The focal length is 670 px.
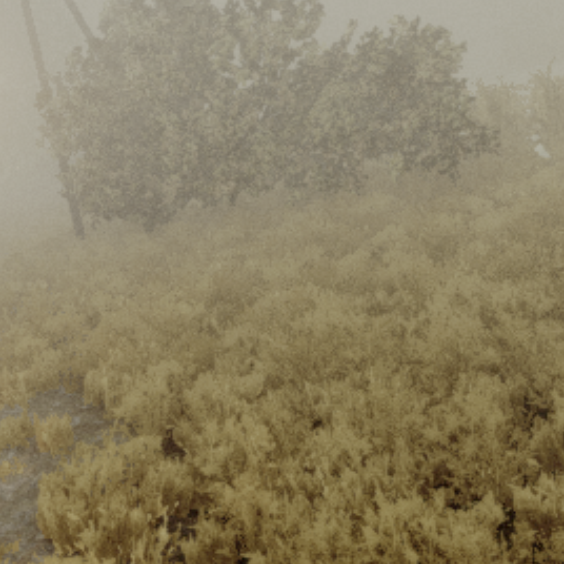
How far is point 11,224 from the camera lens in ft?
95.4

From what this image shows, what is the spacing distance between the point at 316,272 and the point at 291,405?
2989 mm

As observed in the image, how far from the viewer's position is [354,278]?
8.99 m

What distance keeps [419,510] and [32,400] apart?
5310 mm

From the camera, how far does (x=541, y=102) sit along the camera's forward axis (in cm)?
1473

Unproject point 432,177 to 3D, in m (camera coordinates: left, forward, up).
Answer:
(-2.78, 14.23, 2.07)

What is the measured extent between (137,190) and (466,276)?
1057 centimetres

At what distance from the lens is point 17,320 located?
34.8 feet

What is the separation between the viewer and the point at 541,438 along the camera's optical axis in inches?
196

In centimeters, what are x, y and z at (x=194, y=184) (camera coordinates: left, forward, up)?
(213, 1571, 231)

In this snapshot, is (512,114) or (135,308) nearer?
(135,308)

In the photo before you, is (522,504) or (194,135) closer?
(522,504)

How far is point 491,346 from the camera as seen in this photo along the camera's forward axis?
615cm

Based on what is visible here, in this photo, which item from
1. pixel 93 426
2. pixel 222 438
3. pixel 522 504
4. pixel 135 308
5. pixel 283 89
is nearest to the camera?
pixel 522 504

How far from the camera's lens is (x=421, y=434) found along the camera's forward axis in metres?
5.48

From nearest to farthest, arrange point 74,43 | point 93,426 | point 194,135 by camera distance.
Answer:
point 93,426, point 194,135, point 74,43

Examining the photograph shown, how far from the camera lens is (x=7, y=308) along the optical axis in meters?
12.0

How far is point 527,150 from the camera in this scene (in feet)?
45.3

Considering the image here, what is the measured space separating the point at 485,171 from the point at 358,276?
218 inches

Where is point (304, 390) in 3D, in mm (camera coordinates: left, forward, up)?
(-141, 6276, -969)

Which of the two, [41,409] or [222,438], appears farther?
[41,409]
